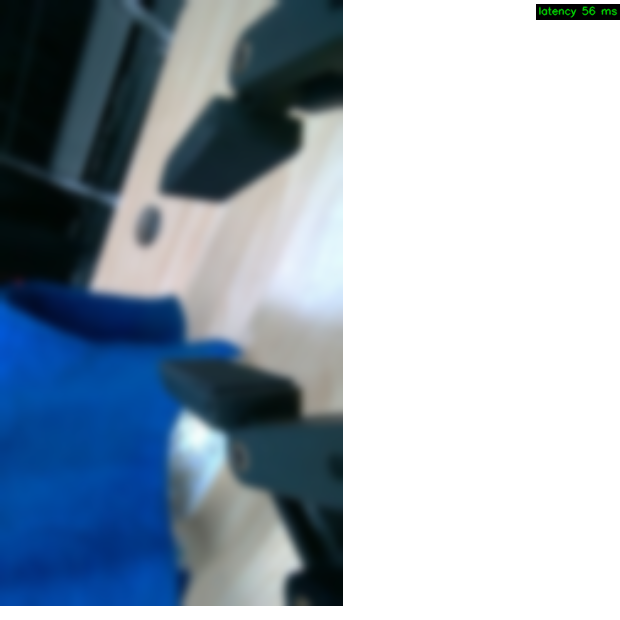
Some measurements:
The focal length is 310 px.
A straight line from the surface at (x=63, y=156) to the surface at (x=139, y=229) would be 49 inches long.
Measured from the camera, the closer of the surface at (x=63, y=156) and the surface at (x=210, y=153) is the surface at (x=210, y=153).
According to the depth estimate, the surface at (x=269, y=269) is 9 inches from the camera.
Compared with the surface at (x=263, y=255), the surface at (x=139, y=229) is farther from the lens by 5 inches.
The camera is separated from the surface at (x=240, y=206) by 10 inches.
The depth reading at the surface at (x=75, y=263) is 78 inches.
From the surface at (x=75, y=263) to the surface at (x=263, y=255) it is 74 inches.
